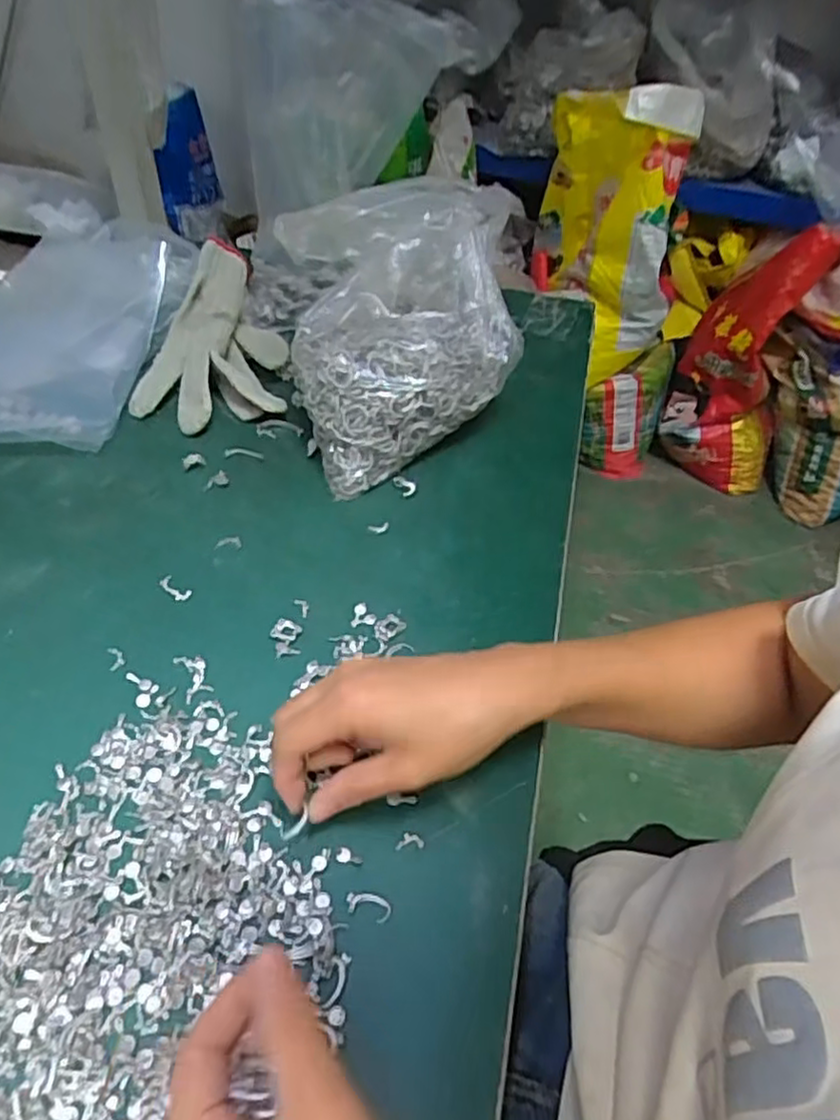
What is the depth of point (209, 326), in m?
0.543
